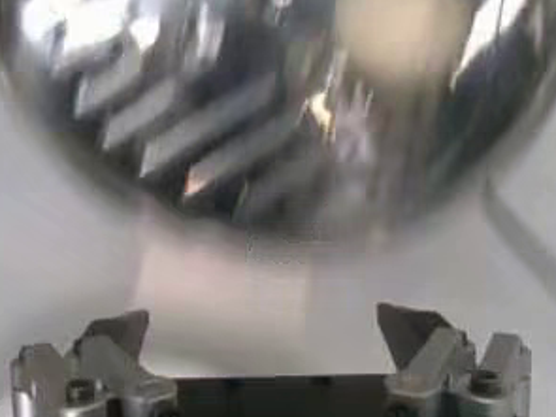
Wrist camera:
Does the spot at pixel (255, 155) fall at a range of less than 23 cm from the camera? Return JSON.
Answer:
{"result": false}
how far apart the spot at pixel (385, 299) and the spot at pixel (249, 210)
(Unit: centimetres) Return JSON.
Answer:
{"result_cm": 20.2}
Can you tell me which is farther away, the spot at pixel (168, 340) or the spot at pixel (249, 210)? Return JSON.
Answer:
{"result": "spot at pixel (168, 340)"}
How far is the spot at pixel (489, 116) to the spot at pixel (455, 17) (centimetres)? Return JSON.
Answer:
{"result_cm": 6.0}
Compare the spot at pixel (455, 17) with the spot at pixel (385, 299): which one is closer to the camera? Return JSON.
Answer:
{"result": "spot at pixel (455, 17)"}
Range to the spot at pixel (489, 116) (centimetres)? Return JSON.
Answer:
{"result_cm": 31.3}
Give the depth of the spot at pixel (227, 8) relative to the camera. (Unit: centimetres) Return JSON.
Answer:
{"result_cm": 34.2}
What is the distance between the spot at pixel (227, 8) and the spot at pixel (168, 340), measured point to point (centimetres)? Return JSON.
Answer:
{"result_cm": 25.2}
